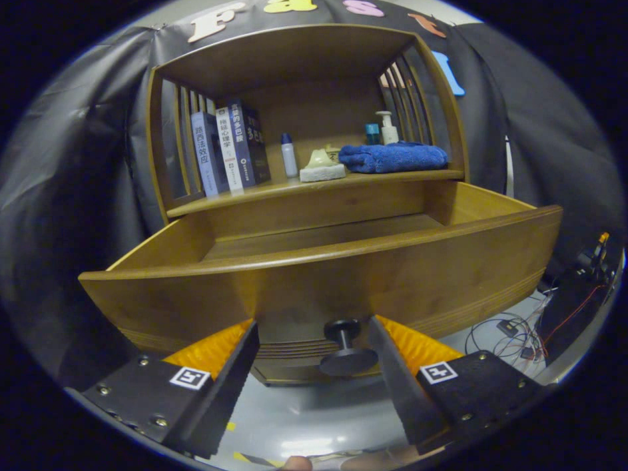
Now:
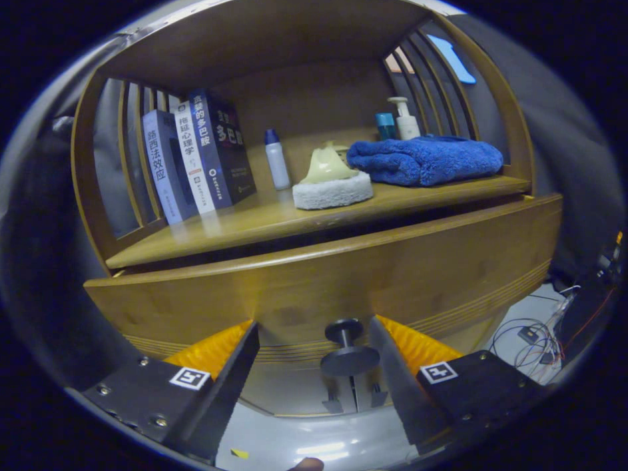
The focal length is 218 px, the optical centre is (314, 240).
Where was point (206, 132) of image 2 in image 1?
[240, 132]
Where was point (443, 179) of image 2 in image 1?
[390, 169]
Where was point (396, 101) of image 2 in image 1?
[382, 114]
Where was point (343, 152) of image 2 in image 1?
[336, 152]
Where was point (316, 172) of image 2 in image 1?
[313, 163]
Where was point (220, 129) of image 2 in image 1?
[249, 130]
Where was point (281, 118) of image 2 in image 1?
[294, 123]
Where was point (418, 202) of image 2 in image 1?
[374, 182]
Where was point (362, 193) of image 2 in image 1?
[338, 174]
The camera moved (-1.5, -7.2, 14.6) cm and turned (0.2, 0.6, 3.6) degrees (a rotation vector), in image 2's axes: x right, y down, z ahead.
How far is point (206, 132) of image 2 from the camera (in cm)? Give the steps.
Match in image 1: (240, 132)
Lens distortion: too large to triangulate
Depth: about 29.3 cm
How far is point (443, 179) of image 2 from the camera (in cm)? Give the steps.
Match in image 1: (390, 169)
Lens distortion: too large to triangulate
Depth: about 18.1 cm
